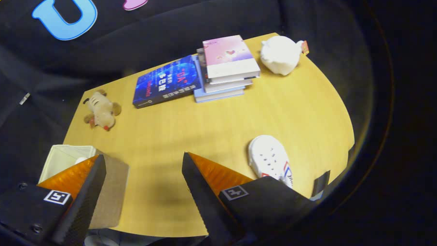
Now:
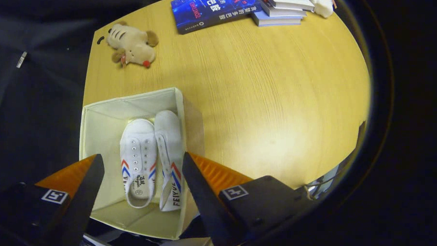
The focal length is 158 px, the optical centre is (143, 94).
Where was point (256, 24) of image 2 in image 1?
[195, 100]
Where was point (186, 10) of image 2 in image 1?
[143, 88]
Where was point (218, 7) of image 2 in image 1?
[164, 86]
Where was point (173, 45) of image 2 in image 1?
[129, 116]
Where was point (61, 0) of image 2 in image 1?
[61, 60]
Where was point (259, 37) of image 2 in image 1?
[193, 113]
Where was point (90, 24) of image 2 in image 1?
[83, 84]
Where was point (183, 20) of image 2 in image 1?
[137, 97]
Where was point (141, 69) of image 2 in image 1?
[103, 131]
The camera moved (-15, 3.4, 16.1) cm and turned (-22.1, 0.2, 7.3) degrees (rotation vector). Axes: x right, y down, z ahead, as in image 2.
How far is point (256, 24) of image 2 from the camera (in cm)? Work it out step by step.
Match in image 1: (195, 100)
Lens distortion: too large to triangulate
Estimated depth: about 31.3 cm
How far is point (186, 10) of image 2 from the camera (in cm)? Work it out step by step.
Match in image 1: (143, 88)
Lens distortion: too large to triangulate
Estimated depth: about 40.7 cm
